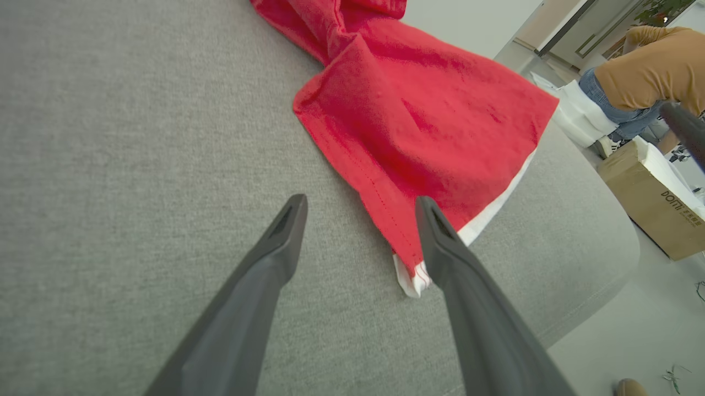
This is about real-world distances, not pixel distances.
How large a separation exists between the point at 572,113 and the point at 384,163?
2.17 meters

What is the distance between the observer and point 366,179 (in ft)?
0.55

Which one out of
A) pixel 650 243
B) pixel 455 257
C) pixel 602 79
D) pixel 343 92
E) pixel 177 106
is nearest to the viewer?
pixel 455 257

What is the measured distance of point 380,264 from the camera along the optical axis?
0.514ft

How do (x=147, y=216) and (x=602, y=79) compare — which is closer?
(x=147, y=216)

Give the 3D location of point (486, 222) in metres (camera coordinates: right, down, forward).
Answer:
(0.108, 0.027, 0.214)

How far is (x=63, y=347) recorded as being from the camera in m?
0.09

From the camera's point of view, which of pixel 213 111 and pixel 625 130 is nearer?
pixel 213 111

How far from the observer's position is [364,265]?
5.97 inches

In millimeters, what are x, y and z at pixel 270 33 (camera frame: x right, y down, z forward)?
(-68, -131, 223)

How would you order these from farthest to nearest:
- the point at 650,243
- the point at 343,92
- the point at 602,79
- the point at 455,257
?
the point at 602,79
the point at 650,243
the point at 343,92
the point at 455,257

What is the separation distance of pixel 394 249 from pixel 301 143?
8.7 cm

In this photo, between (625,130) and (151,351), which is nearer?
(151,351)

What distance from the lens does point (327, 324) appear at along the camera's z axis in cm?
13.0

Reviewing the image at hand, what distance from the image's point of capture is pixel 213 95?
160 millimetres

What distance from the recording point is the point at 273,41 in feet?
0.71

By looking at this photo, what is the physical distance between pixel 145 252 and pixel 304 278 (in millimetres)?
69

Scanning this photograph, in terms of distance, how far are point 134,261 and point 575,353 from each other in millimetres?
992

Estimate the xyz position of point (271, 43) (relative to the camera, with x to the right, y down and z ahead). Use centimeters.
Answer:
(-6.5, -11.9, 21.6)

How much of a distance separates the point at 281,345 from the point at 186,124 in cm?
12.2

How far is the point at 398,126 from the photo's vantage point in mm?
174

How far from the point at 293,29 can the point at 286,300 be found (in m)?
0.21

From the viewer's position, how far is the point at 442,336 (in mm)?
157
